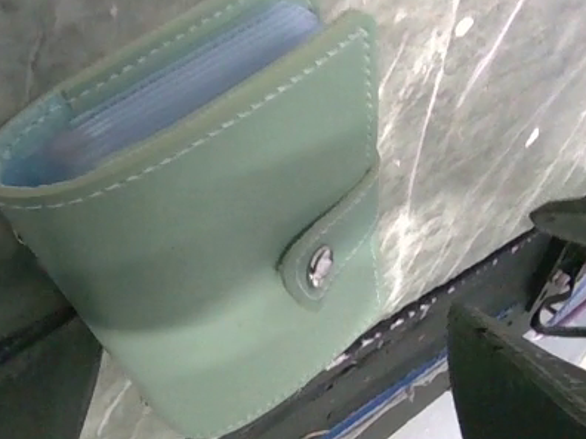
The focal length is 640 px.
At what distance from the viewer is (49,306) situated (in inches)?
5.57

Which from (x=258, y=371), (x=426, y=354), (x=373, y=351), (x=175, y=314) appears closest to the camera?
(x=175, y=314)

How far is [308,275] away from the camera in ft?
0.465

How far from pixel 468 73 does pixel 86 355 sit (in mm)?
149

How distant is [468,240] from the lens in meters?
0.301

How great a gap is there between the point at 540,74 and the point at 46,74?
204 mm

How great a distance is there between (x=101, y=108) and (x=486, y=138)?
0.176m

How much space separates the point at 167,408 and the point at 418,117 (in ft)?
0.387

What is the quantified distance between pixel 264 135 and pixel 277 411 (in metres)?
0.172

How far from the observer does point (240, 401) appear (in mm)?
163

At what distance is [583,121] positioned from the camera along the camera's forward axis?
1.064ft

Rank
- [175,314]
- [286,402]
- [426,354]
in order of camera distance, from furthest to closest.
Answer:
[426,354], [286,402], [175,314]

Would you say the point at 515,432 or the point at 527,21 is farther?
the point at 527,21

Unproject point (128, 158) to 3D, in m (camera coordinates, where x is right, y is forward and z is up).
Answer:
(-0.026, 0.100, 0.009)

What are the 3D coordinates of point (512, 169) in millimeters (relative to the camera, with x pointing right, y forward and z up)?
(100, 291, 23)

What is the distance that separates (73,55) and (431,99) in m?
0.125

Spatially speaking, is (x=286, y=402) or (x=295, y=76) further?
(x=286, y=402)

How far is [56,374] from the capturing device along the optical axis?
12.5 centimetres

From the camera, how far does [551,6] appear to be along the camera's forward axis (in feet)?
0.746

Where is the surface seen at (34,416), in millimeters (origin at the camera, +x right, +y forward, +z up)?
(-47, 114, -36)

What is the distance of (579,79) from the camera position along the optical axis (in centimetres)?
28.7

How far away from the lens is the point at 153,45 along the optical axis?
0.389 ft
